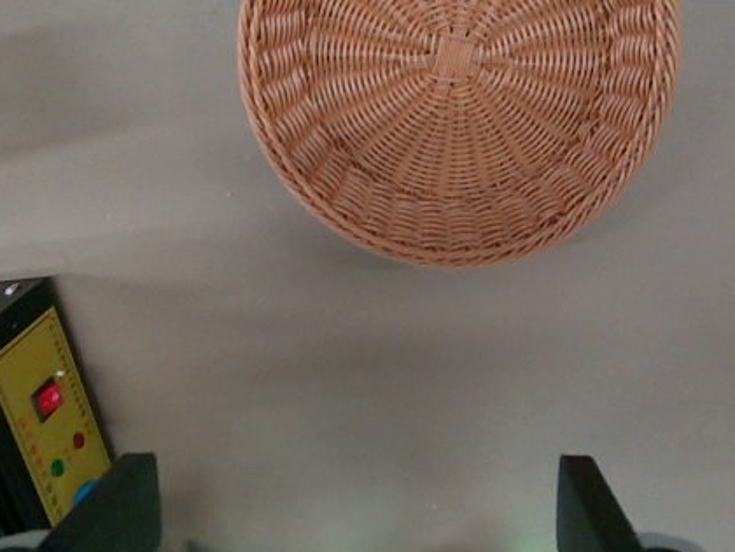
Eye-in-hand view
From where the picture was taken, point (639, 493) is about 637 mm away.
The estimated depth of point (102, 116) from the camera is 542 mm.
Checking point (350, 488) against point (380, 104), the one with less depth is point (380, 104).
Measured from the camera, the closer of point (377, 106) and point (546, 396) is point (377, 106).
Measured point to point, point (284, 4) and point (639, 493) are 534 mm apart.
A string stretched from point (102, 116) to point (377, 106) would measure 219 mm.
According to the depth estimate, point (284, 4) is 458 mm from the camera.
